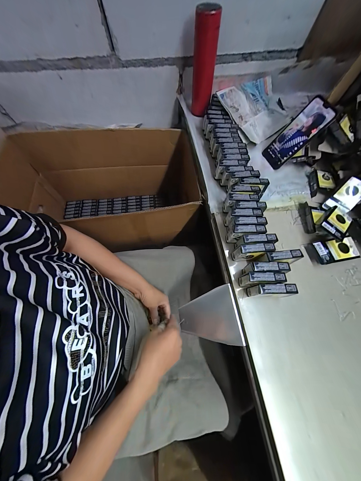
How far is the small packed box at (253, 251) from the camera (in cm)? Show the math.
Opposite edges: (230, 253), (275, 249)
Real size across the line of sight: about 9.7 cm
Apparent size = sqrt((275 - 230)^2 + (253 - 249)^2) = 45 px
Focal length: about 160 px
Depth = focal length * real size / apparent size = 160 * 9.7 / 45 = 34.5 cm
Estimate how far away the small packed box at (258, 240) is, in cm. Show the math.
Opposite edges: (234, 244), (278, 239)
Real size across the line of sight: about 9.8 cm
Apparent size = sqrt((278 - 234)^2 + (244 - 239)^2) = 44 px
Depth = focal length * real size / apparent size = 160 * 9.8 / 44 = 35.6 cm
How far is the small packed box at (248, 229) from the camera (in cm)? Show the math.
Opposite edges: (225, 238), (264, 225)
Real size across the line of sight: about 9.5 cm
Apparent size = sqrt((264 - 225)^2 + (238 - 225)^2) = 41 px
Depth = focal length * real size / apparent size = 160 * 9.5 / 41 = 37.1 cm
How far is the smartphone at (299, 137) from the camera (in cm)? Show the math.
Opposite edges: (329, 103), (269, 164)
Real size across the line of sight: about 23.7 cm
Apparent size = sqrt((329 - 269)^2 + (164 - 103)^2) = 86 px
Depth = focal length * real size / apparent size = 160 * 23.7 / 86 = 44.1 cm
